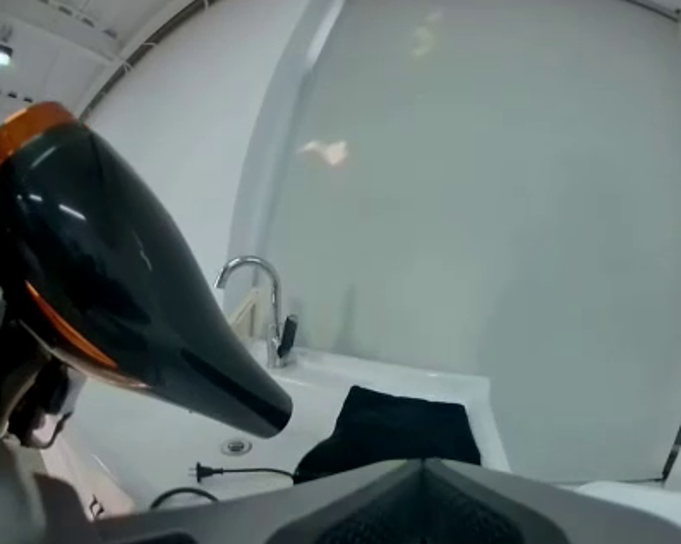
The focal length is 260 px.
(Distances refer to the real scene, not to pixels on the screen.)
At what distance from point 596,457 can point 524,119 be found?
106.3 cm

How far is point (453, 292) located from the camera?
2.096 feet

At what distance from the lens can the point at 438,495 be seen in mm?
69

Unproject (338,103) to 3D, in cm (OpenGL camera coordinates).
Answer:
(-3.2, 58.8, -88.6)

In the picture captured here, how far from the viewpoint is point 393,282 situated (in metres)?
0.71

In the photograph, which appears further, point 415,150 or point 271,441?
point 415,150

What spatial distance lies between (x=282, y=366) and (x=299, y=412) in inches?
4.94

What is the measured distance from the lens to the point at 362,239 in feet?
2.52

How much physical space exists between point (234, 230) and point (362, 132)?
1.622ft

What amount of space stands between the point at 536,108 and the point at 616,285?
583mm

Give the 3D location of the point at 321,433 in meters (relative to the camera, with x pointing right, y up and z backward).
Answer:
(-0.057, -0.339, -0.500)

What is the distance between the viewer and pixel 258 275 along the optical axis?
2.973ft

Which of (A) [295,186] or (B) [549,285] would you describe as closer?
(B) [549,285]

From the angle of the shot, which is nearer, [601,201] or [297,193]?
[601,201]

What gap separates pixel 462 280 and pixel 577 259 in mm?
328

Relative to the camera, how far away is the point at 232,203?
820mm

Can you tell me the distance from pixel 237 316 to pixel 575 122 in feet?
3.67

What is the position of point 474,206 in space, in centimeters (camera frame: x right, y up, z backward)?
(34.9, 19.1, -64.6)

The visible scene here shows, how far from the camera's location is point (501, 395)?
0.54 meters

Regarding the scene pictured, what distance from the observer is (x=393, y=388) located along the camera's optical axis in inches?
20.40

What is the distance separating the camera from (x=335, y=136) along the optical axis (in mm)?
866
